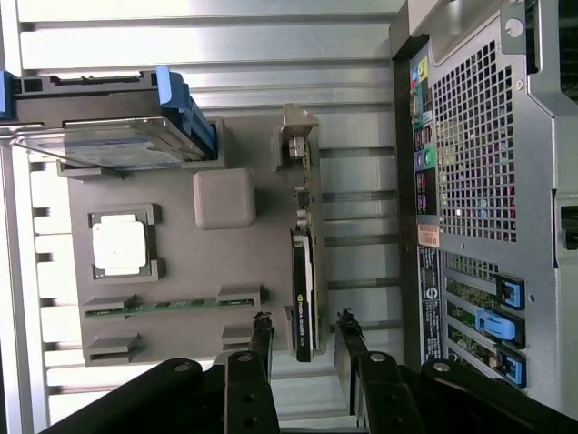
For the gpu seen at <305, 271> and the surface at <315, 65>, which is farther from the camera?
surface at <315, 65>

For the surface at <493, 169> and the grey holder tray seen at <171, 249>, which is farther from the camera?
grey holder tray seen at <171, 249>

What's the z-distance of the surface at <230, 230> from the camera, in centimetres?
31.4

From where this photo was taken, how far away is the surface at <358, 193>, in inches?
12.8

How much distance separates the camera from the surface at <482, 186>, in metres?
0.213

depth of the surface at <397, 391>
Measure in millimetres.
85

